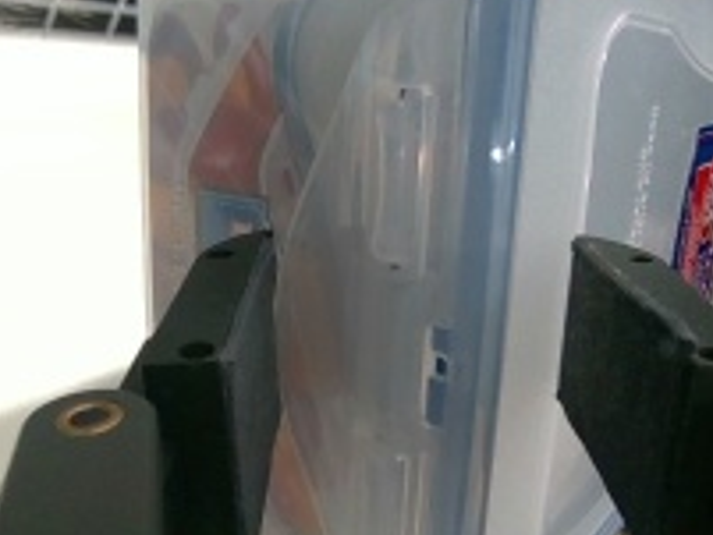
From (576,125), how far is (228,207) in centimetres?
6.7

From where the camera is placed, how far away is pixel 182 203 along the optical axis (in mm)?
163

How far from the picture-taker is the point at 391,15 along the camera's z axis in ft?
0.363

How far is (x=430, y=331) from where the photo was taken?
0.113m

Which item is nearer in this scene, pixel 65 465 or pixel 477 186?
pixel 65 465

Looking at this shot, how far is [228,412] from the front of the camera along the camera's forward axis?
8.3 centimetres

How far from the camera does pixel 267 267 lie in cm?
11.6

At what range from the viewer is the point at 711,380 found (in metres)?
0.081

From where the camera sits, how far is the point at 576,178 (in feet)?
0.480

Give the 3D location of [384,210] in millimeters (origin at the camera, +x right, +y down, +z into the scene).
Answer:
(4, -8, 115)

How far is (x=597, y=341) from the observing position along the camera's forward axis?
0.108 m

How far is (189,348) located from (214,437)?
10 millimetres

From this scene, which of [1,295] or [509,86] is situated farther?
[1,295]

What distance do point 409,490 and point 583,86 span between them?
0.256ft

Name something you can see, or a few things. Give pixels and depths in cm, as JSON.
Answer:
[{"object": "container", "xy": [544, 157], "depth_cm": 12.6}]

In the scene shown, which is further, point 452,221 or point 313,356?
point 313,356

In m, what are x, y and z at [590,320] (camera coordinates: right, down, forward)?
(0.035, 0.008, 0.113)

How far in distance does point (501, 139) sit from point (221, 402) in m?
0.051
